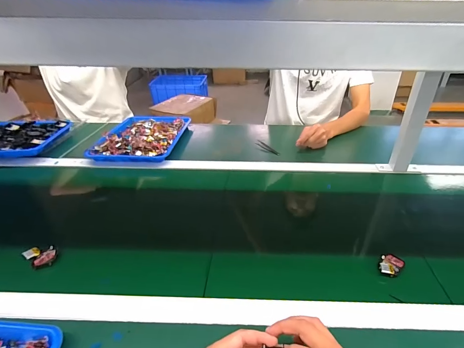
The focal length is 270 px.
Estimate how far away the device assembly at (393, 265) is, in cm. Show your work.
Edge pixels: (378, 265), (404, 265)
True size ≈ 4.8 cm
Size in pixels = 404 − 378 = 26 px
Distance = focal length × true size / size in pixels = 270 × 4.8 / 26 = 49.8 cm
